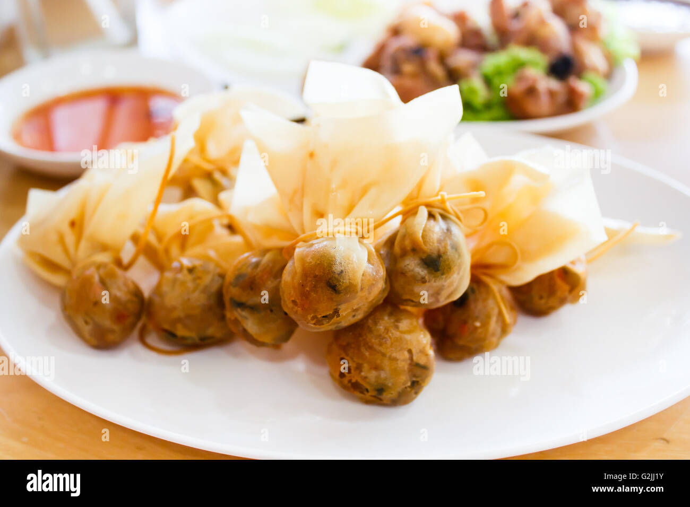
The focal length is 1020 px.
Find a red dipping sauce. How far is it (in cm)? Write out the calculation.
Pixel: (96, 119)
Edge pixels: (13, 132), (181, 101)
Span in the image = √((181 − 13)² + (132 − 101)²) = 171 px
True span ≈ 8.0 cm
Depth = focal length × true span ÷ span in the image = 1020 × 8.0 ÷ 171 = 47.7 cm
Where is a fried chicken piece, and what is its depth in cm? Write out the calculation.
Pixel: (545, 95)
Edge pixels: (506, 96), (591, 94)
Span in the image = √((591 − 506)² + (96 − 94)²) = 85 px
True span ≈ 4.0 cm
Depth = focal length × true span ÷ span in the image = 1020 × 4.0 ÷ 85 = 48.0 cm
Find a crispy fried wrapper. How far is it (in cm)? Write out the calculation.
Pixel: (345, 184)
Edge pixels: (308, 327), (374, 72)
Span in the image = √((374 − 308)² + (327 − 72)²) = 263 px
True span ≈ 8.3 cm
Depth = focal length × true span ÷ span in the image = 1020 × 8.3 ÷ 263 = 32.2 cm
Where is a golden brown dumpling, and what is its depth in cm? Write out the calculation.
Pixel: (333, 282)
Edge pixels: (282, 302), (382, 262)
Span in the image = √((382 − 282)² + (302 − 262)²) = 108 px
True span ≈ 3.3 cm
Depth = focal length × true span ÷ span in the image = 1020 × 3.3 ÷ 108 = 31.2 cm
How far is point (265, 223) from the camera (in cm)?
33.7
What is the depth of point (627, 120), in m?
0.500
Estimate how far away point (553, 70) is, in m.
0.507
